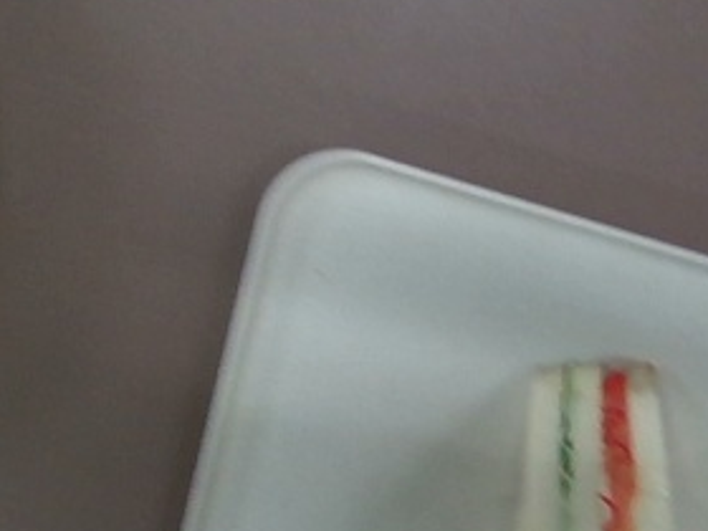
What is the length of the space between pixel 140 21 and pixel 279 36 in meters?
0.053

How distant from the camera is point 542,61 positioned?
36.4 cm

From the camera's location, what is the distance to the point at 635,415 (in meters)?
0.371

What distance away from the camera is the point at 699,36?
35.3 cm

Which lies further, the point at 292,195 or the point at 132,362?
the point at 132,362

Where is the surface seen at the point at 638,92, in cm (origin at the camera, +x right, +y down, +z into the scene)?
(10.7, -6.5, 36.0)

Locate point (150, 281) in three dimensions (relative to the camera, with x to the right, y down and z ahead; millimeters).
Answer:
(-79, 7, 403)

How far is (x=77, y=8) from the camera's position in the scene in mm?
388

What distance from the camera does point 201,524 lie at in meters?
0.416

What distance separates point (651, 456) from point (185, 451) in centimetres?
18.9

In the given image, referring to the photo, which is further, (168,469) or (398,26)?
(168,469)

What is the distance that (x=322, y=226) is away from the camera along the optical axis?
15.15 inches

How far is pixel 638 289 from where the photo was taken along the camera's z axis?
1.218 ft

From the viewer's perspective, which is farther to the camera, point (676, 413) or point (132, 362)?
point (132, 362)

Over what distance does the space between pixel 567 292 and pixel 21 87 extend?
0.733 ft

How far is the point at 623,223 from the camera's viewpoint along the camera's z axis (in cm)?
37.0

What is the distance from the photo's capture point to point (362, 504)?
0.405 metres

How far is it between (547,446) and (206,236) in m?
0.157

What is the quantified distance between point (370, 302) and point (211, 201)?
73 millimetres

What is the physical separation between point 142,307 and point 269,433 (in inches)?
2.81

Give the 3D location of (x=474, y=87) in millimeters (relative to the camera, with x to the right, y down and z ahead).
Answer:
(46, -67, 370)
